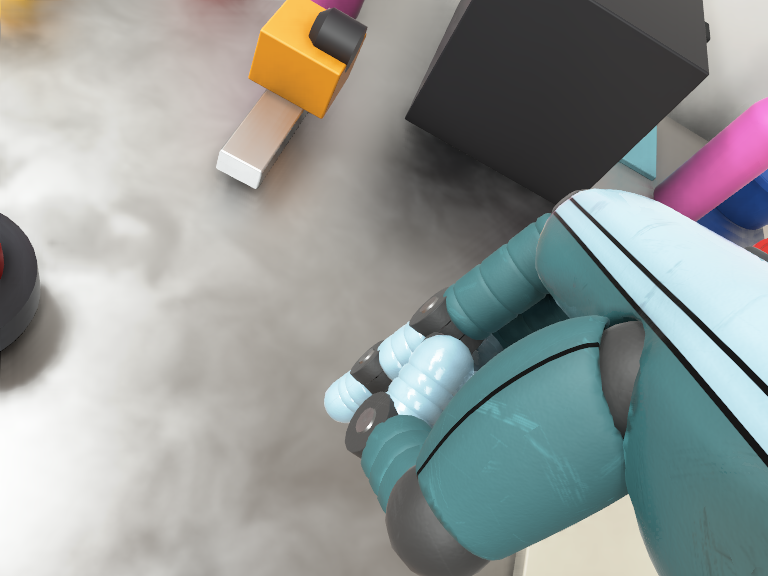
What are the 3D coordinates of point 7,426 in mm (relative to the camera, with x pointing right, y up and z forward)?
(-213, -78, 335)

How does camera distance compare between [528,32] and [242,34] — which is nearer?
[528,32]

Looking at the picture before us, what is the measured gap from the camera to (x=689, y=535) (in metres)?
0.062

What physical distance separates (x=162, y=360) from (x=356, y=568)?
181 millimetres

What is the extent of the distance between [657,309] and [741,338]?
1.3 centimetres

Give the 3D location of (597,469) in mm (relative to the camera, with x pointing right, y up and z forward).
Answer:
(27, -23, 76)

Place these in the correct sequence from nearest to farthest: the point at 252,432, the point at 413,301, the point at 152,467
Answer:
the point at 152,467, the point at 252,432, the point at 413,301

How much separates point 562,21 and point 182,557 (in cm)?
48.1

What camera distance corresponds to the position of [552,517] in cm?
8.1

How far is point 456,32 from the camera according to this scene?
52.3 cm

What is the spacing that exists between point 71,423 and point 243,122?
0.254m

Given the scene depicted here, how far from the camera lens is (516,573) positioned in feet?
1.320

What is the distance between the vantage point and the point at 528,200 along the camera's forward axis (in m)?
0.620

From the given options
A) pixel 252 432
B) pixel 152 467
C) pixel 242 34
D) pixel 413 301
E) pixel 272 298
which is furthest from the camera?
pixel 242 34

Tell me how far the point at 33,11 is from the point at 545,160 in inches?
18.72

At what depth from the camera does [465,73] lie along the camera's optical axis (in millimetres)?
549

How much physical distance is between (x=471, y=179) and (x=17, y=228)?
40.2 cm

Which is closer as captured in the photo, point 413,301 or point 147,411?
point 147,411

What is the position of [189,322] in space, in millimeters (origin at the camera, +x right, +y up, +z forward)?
(-134, -24, 408)

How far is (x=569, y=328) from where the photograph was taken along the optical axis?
0.269ft

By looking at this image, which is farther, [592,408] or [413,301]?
[413,301]

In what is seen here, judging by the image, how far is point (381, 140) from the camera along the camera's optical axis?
22.77 inches

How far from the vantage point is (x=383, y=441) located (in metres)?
0.112
